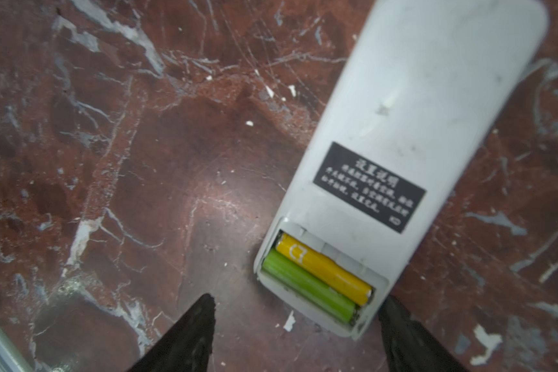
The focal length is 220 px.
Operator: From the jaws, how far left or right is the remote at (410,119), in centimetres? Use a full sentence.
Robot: Seen from the wrist camera, the remote at (410,119) is offset from the fingertips by 4 cm to the right.
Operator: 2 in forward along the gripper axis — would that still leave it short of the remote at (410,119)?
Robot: No
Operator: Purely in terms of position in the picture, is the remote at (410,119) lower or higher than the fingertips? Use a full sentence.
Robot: The remote at (410,119) is higher in the picture.
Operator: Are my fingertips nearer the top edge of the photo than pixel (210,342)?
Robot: Yes.
